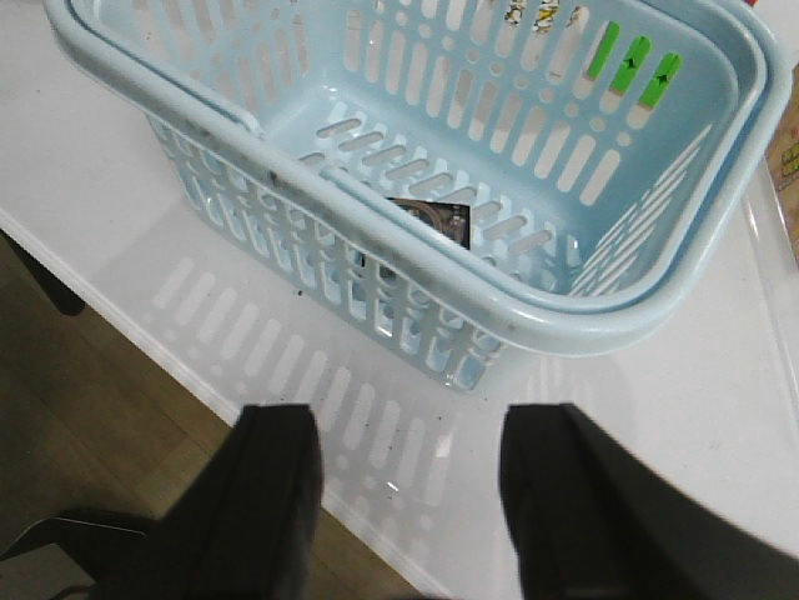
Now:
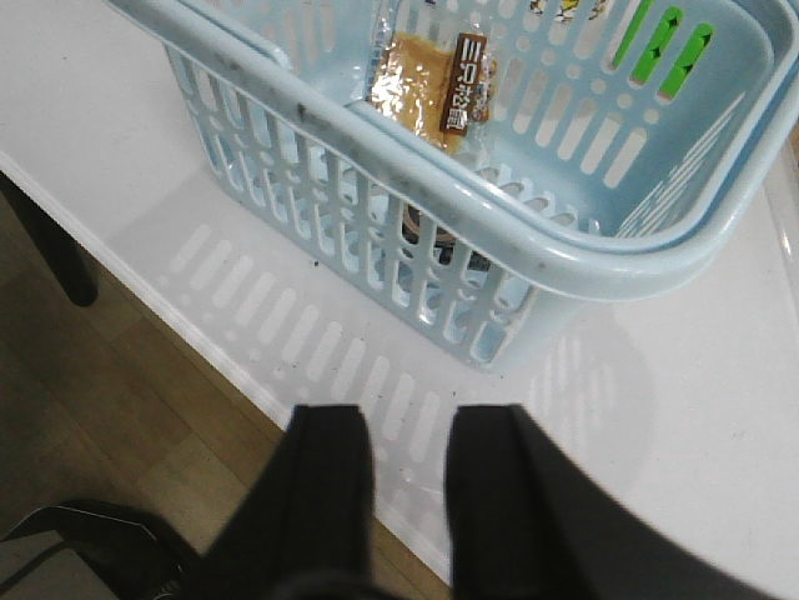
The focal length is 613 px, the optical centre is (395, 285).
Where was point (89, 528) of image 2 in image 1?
[89, 538]
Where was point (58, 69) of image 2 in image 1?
[32, 102]
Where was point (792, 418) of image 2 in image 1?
[767, 427]
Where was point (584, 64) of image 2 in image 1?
[557, 89]
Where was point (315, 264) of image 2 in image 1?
[298, 293]
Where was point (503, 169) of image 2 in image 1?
[482, 188]
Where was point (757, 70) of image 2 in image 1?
[722, 104]
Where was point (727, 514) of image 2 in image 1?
hidden
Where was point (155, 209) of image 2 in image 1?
[137, 244]
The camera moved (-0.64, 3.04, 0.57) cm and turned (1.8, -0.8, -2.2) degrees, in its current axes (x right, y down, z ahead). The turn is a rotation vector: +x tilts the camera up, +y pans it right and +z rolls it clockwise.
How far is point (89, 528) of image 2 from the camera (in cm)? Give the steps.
Match in image 1: (89, 538)
Lens distortion: small
Corrected for the turn = (89, 538) rotated by (-1.8, 0.8, 2.2) degrees = (86, 547)
Shift in y = 547 − 528 = 19 px
Pixels from centre = 547 − 285 = 262 px
Depth = (focal length × move down − pixels from centre × move ahead) / shift = (613 × 3.04 − 262 × 0.57) / 19 = (1863.52 − 149.34) / 19 = 1714.18 / 19 = 90.2 cm
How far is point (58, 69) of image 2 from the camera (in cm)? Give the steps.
Match in image 1: (32, 102)
Lens distortion: small
Corrected for the turn = (32, 102) rotated by (-1.8, 0.8, 2.2) degrees = (53, 111)
Shift in y = 111 − 69 = 42 px
Pixels from centre = 111 − 285 = -174 px
Depth = (focal length × move down − pixels from centre × move ahead) / shift = (613 × 3.04 − (-174) × 0.57) / 42 = (1863.52 − (-99.18)) / 42 = 1962.7 / 42 = 46.7 cm
